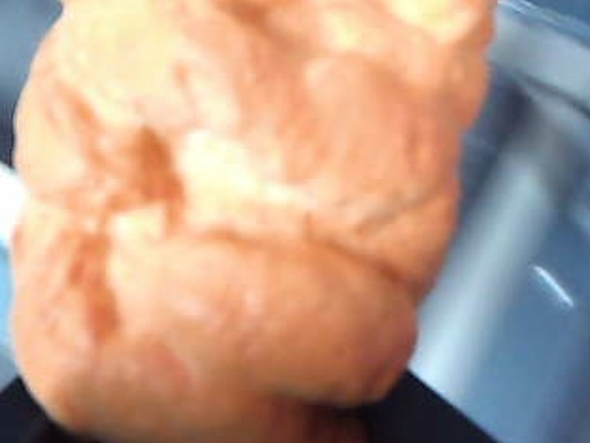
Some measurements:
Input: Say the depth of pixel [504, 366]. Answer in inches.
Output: 9.3 in
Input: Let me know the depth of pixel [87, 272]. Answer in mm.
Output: 83 mm
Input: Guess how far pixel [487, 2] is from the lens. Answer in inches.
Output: 3.6 in
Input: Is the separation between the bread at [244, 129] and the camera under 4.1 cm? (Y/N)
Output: N
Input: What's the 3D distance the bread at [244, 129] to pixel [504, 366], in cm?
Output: 17.3 cm
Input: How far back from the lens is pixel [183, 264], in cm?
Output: 8.1 cm
